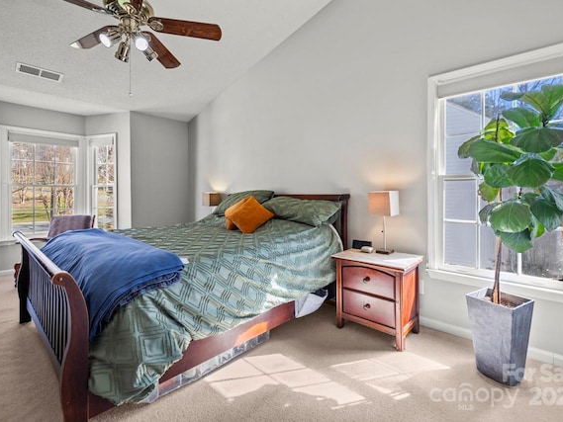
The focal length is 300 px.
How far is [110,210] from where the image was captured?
196 inches

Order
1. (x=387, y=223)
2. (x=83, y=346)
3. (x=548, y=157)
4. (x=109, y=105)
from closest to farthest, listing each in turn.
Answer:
(x=83, y=346) → (x=548, y=157) → (x=387, y=223) → (x=109, y=105)

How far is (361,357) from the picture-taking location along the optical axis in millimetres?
2183

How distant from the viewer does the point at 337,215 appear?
10.4ft

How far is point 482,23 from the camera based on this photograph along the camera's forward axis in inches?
88.9

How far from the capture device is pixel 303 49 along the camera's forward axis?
11.7 ft

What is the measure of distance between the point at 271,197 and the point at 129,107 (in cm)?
273

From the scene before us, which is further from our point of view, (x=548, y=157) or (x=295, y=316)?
(x=295, y=316)

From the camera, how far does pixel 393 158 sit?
9.21 ft

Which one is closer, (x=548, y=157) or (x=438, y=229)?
(x=548, y=157)

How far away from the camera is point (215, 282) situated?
6.15ft

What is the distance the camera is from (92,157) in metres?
5.06

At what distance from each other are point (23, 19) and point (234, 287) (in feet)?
10.3

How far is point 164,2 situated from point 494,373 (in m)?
3.97

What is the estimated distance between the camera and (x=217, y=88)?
181 inches

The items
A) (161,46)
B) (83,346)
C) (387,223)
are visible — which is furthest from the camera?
(387,223)

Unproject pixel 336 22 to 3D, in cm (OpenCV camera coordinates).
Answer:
(61, -206, 322)

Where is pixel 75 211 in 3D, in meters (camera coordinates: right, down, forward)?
(-3.44, 0.02, 5.03)

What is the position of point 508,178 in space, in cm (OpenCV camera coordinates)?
(129, -19, 166)

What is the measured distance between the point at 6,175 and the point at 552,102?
6.08 meters

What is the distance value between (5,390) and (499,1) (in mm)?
4285

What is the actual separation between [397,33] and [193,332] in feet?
9.94

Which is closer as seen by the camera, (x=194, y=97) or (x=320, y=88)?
(x=320, y=88)
